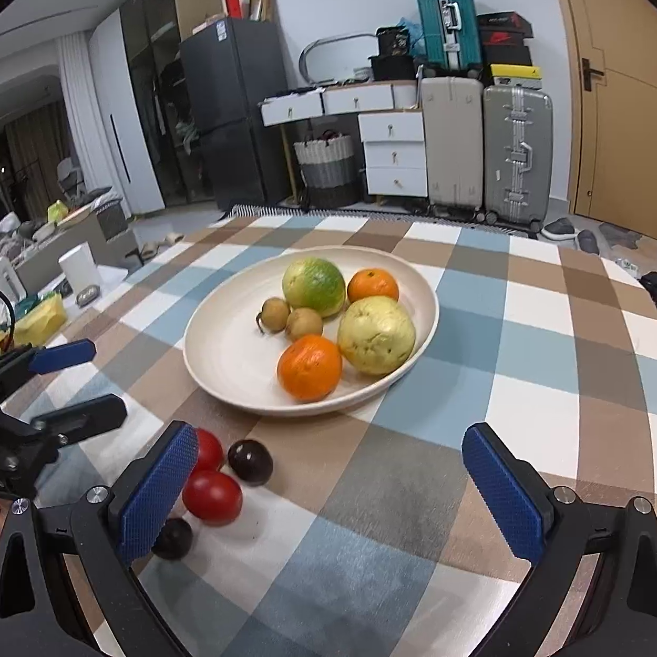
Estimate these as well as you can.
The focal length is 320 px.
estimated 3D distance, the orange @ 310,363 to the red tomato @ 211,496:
3.6in
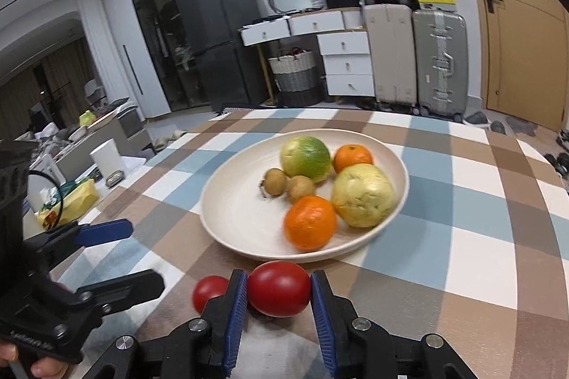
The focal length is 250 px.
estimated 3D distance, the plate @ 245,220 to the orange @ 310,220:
3.3in
